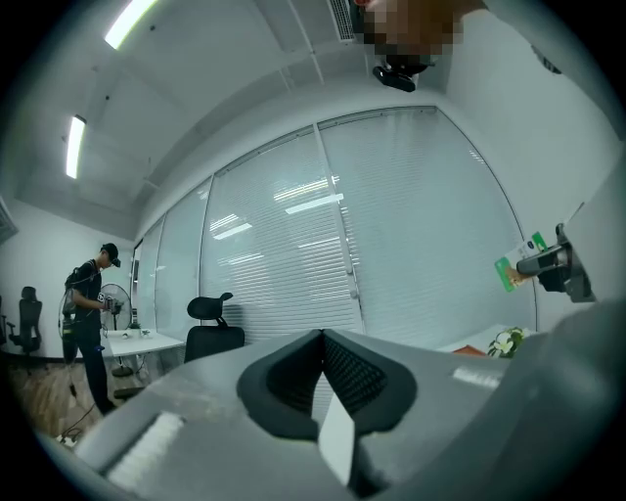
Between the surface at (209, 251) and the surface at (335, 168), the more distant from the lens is the surface at (209, 251).
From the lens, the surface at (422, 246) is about 59.8 cm away.
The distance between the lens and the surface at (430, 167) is 64.8 cm.
